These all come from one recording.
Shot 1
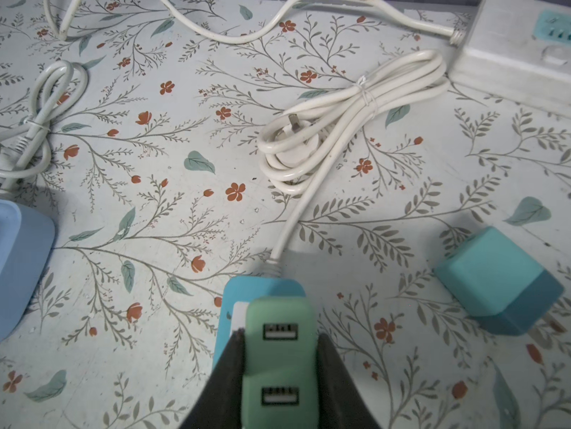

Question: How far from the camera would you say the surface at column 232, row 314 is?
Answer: Its depth is about 137 millimeters.

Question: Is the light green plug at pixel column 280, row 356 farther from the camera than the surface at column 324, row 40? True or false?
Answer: False.

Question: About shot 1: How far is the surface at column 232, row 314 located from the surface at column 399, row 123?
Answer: Estimated: 194 millimeters.

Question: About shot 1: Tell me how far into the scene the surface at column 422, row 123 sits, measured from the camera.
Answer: Maybe 207 millimeters.

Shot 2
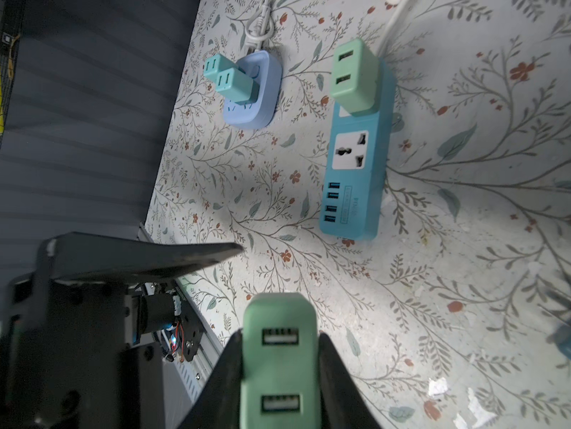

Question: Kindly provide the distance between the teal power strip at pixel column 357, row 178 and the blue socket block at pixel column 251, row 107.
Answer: It's about 196 millimeters.

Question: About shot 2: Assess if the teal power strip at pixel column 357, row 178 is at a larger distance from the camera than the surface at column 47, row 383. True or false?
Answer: True.

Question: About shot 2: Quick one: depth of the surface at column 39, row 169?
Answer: Maybe 500 millimeters.

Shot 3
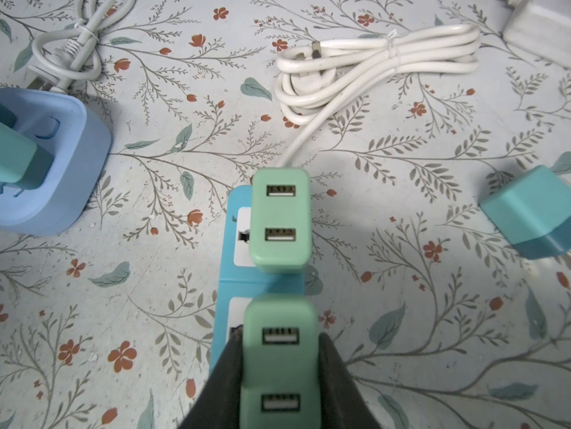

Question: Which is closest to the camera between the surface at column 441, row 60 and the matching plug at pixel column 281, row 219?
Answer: The matching plug at pixel column 281, row 219, I think.

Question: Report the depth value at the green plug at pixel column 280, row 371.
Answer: Roughly 79 millimeters.

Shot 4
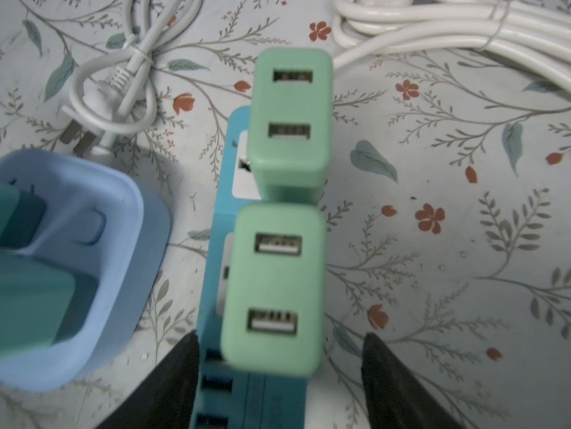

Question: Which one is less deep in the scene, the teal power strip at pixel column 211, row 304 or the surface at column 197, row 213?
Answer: Going with the teal power strip at pixel column 211, row 304.

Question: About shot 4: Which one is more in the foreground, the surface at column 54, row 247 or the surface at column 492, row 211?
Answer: It's the surface at column 54, row 247.

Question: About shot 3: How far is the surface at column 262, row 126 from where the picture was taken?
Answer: About 202 millimeters.

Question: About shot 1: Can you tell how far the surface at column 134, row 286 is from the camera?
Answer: Close to 178 millimeters.

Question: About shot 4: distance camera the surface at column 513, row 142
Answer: 148 millimeters, roughly.

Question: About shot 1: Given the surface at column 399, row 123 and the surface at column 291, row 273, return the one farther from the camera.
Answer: The surface at column 399, row 123 is the farther one.

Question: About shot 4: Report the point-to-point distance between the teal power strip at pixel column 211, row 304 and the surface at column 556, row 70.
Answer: Just about 228 millimeters.

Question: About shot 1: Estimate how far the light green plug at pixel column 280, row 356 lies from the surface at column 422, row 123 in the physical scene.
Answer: 209 millimeters

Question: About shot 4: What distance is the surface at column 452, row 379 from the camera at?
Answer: 123 millimeters from the camera.

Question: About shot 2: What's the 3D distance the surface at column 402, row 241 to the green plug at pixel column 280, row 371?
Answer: I get 182 millimeters.

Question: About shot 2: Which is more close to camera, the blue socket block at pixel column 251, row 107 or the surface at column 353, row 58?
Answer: The surface at column 353, row 58 is in front.

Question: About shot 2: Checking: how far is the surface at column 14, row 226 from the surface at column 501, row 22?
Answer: 838 millimeters or so.

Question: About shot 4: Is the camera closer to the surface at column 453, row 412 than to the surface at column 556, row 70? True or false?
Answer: True.

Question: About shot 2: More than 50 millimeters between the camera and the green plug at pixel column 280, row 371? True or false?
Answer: True.

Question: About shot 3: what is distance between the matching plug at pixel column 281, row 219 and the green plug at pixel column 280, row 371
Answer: approx 50 millimeters

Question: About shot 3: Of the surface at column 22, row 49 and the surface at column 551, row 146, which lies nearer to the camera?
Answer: the surface at column 551, row 146

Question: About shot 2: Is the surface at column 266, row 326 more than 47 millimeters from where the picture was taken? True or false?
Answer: True.

